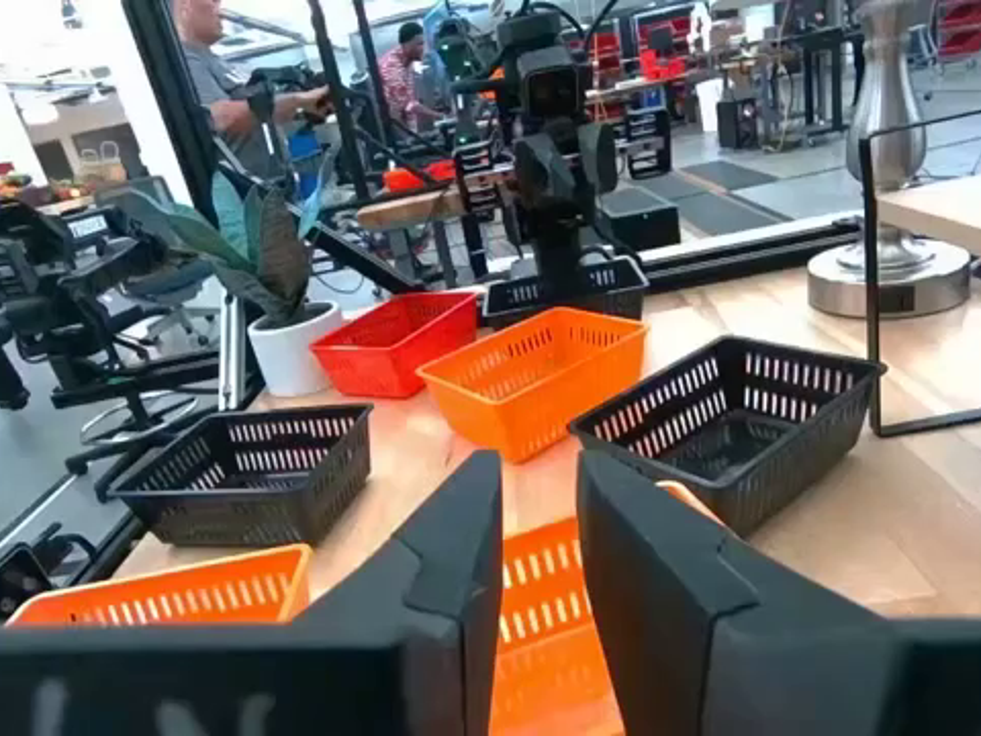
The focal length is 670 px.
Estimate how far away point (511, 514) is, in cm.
42.0
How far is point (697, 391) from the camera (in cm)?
46.1
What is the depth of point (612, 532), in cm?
8.9
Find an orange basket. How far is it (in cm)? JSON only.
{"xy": [514, 401], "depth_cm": 46.1}
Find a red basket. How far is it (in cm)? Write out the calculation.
Location: (372, 354)
Edge pixels: (335, 384), (475, 306)
Span in the image = sqrt((475 - 335)^2 + (384 - 306)^2) = 160 px
Actual span ≈ 16.1 cm
Depth = focal length * actual span / span in the image = 670 * 16.1 / 160 = 67.4 cm
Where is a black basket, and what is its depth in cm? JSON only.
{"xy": [240, 473], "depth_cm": 56.6}
